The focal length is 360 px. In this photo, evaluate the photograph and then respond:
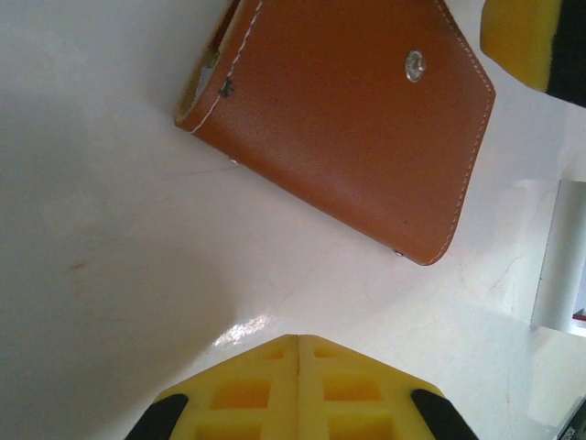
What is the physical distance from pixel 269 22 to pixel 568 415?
50.7 centimetres

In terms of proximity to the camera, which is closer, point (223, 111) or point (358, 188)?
point (223, 111)

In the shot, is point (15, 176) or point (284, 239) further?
point (284, 239)

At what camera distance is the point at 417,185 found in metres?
0.115

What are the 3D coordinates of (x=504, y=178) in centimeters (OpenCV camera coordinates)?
(11.6, -2.3, 19.7)

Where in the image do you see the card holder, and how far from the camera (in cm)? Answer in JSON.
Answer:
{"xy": [339, 120], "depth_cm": 9.1}

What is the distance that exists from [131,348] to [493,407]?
0.833 feet

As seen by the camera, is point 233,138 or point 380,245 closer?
point 233,138

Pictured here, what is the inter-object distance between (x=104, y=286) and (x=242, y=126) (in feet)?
0.151

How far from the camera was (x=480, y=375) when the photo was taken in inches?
8.60

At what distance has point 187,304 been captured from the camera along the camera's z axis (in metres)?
0.092

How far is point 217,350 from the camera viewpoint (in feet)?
0.325

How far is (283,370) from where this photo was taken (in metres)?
0.071

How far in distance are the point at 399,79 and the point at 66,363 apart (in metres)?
0.108

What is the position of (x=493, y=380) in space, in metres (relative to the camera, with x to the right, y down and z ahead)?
(0.132, 0.106, 0.234)

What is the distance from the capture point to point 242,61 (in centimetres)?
7.3

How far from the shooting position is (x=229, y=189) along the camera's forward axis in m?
0.094

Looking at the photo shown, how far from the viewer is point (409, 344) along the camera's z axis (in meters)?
0.161
